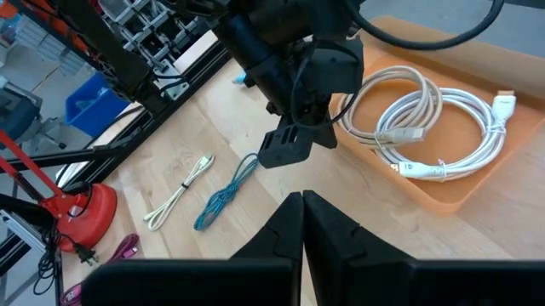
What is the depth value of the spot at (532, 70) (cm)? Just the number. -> 28.5
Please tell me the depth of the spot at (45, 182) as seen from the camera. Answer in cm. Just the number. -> 50.6
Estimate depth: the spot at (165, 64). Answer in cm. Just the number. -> 73.1
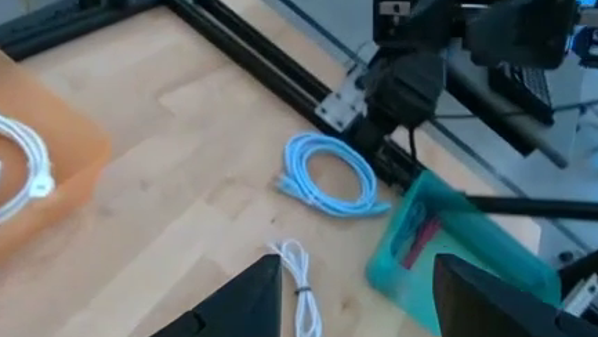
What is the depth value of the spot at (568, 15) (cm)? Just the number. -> 25.4
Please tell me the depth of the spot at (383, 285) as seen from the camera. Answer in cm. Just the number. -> 53.5
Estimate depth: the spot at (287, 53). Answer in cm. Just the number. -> 75.3
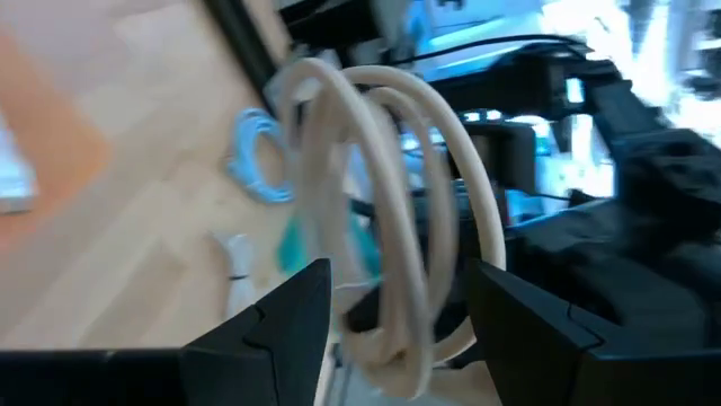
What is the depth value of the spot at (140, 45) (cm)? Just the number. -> 38.6
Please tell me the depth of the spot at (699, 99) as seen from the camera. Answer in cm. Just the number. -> 325.2
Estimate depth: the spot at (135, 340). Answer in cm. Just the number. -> 34.0
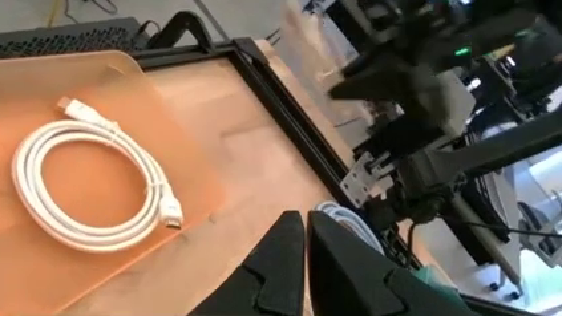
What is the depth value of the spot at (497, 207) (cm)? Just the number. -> 103.8
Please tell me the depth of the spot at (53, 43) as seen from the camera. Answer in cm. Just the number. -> 83.5
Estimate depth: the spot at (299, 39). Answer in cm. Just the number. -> 44.7
